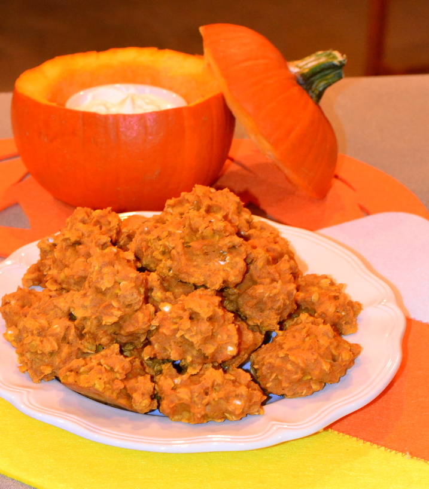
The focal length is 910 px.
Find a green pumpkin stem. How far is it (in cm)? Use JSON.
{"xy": [318, 72], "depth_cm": 72.4}
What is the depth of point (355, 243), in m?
0.685
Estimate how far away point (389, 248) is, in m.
0.677
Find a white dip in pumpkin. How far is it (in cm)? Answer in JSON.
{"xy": [125, 98], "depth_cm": 70.3}
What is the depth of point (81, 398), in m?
0.523
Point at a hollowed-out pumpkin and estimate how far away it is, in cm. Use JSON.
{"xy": [121, 139], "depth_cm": 68.1}
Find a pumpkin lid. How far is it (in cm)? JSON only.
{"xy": [273, 105], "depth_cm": 70.0}
